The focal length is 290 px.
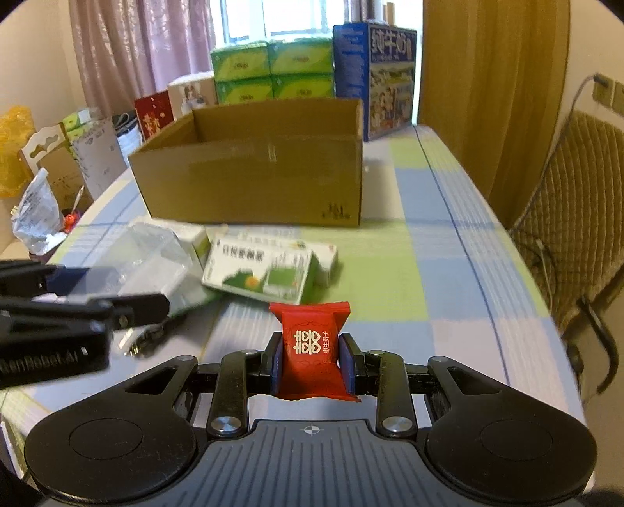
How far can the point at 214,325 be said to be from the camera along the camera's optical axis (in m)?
0.29

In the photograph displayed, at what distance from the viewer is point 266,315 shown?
0.976 ft

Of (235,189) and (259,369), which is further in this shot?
(235,189)

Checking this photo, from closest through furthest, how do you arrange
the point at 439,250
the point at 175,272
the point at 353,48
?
the point at 175,272 < the point at 439,250 < the point at 353,48

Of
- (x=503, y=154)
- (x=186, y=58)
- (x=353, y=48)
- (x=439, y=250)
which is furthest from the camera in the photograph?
(x=186, y=58)

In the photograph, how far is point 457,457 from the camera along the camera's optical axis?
43mm

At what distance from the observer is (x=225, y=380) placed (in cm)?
7.6

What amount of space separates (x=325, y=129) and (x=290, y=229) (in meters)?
0.23

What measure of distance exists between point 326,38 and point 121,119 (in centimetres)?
136.0

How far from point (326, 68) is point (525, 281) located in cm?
53.6

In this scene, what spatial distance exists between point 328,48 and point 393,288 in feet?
1.63

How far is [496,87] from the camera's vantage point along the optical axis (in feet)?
1.89

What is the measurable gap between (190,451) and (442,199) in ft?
1.58

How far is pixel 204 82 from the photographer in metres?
0.54

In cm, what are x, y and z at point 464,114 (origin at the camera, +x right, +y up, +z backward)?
(43.3, 43.6, -65.2)

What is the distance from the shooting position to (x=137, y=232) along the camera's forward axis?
0.17m

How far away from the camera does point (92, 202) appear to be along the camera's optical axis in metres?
1.02

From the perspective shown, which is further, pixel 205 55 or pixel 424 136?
pixel 205 55

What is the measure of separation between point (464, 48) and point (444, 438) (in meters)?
0.86

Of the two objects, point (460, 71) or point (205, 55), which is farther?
point (205, 55)

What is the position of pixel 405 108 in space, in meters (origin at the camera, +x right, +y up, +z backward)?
(0.246, 0.419, -0.646)

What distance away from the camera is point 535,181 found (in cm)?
75.9

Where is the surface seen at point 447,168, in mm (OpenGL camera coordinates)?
(275, 203, -513)
